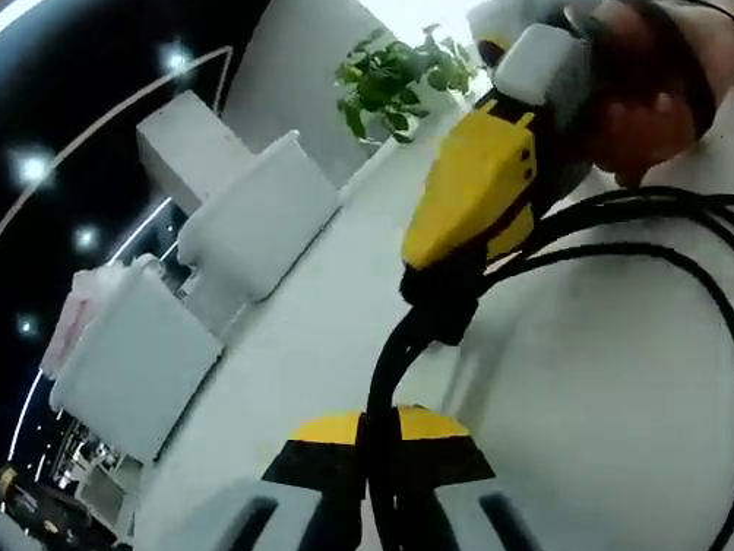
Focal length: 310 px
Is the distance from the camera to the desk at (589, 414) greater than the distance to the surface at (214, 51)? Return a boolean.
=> False
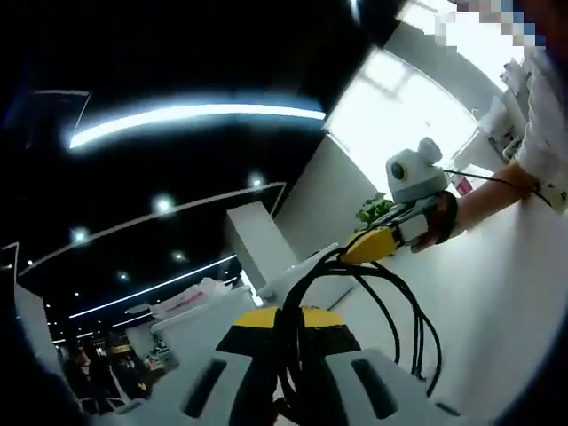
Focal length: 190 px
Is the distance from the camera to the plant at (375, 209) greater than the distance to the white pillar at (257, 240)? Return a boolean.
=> False
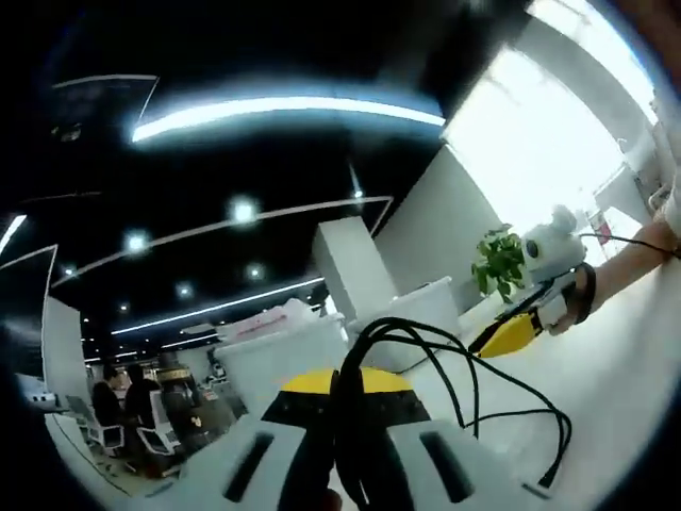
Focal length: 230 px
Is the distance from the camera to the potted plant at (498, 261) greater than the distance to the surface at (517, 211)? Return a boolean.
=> False
